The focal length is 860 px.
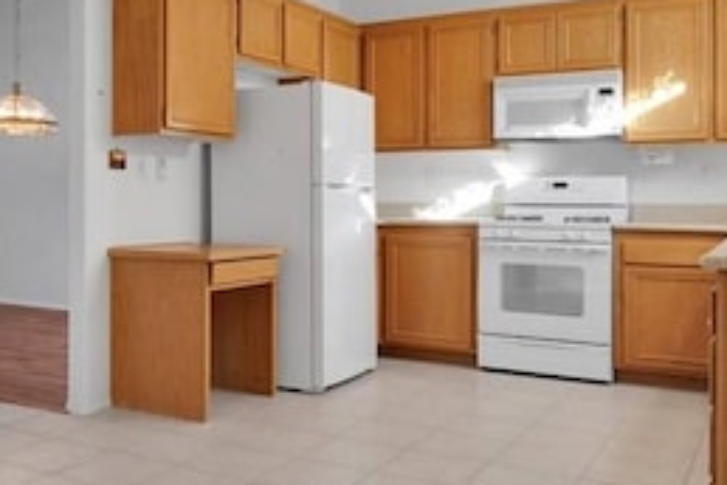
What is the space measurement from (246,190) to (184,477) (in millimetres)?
1988

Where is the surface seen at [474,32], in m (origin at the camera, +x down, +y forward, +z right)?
(-1.42, 5.79, 0.71)

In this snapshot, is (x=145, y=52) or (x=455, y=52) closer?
(x=145, y=52)

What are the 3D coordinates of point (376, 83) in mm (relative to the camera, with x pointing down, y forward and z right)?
(-1146, 6101, 61)

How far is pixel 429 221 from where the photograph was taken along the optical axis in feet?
18.7

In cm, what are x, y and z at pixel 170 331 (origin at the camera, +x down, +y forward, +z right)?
(42, 407, -95)

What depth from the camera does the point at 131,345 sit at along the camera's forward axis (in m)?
4.19

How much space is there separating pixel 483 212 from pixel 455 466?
275cm

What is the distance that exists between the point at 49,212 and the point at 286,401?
4200 millimetres

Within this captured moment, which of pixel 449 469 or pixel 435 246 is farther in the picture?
pixel 435 246

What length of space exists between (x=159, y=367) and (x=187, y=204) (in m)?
1.13

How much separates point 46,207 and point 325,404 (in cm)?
440

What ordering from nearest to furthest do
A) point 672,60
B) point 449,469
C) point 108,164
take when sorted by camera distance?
1. point 449,469
2. point 108,164
3. point 672,60

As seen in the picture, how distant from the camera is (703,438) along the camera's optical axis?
13.7 ft

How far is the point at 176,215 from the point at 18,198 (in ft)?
12.7

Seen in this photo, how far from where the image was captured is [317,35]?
551cm

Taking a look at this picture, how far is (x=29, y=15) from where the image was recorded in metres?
7.56

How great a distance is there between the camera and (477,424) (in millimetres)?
4254

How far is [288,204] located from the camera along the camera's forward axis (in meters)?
4.75

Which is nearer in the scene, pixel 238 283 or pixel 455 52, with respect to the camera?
pixel 238 283

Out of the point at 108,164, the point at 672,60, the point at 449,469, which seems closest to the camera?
the point at 449,469

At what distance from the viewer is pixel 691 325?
509 centimetres

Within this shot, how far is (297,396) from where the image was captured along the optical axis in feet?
15.4
